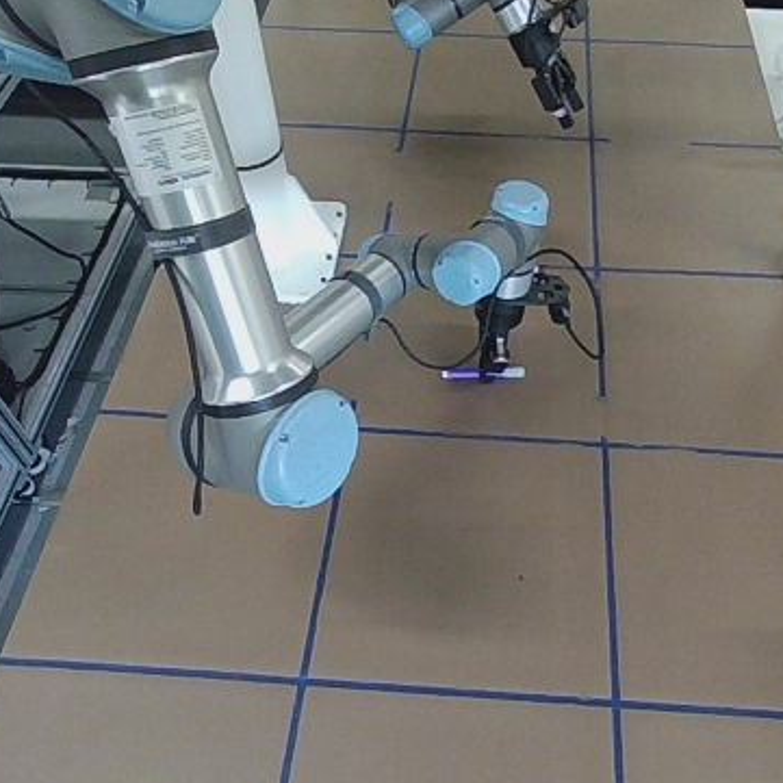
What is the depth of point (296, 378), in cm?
73.9
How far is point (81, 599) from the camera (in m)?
1.089
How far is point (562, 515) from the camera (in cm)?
116.4
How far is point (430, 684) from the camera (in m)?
1.020
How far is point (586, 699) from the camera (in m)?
1.010
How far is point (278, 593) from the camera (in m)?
1.093
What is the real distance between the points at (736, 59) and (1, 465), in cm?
207.3
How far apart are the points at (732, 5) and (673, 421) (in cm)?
139.9
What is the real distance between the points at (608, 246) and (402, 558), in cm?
75.1
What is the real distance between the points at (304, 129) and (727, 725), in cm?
142.4
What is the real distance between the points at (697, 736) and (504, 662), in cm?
25.2
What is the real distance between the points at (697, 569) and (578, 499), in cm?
19.4
